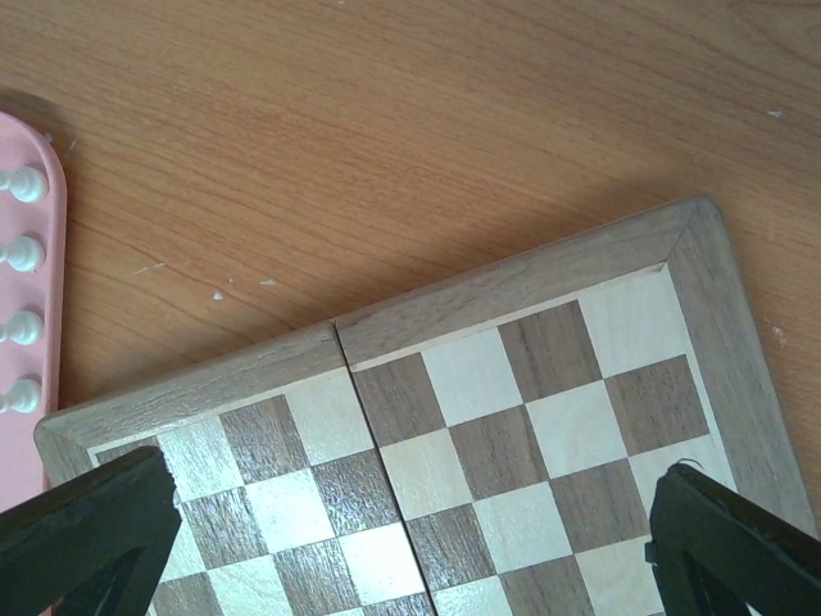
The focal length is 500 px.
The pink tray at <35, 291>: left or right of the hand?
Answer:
Left, no doubt.
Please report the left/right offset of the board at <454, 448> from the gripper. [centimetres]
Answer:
Roughly 1.4cm right.
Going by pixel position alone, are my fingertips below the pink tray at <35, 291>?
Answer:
Yes.
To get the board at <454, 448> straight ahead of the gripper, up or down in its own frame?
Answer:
Move down.
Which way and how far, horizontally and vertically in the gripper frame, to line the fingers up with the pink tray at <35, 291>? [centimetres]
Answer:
You'd move 17.8cm left and 2.2cm down.
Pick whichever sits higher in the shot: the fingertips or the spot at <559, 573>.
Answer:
The fingertips are higher in the shot.
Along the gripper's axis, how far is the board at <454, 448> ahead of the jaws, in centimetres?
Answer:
Estimated 7.7cm.
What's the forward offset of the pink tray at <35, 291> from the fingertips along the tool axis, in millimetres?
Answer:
Still 136mm.
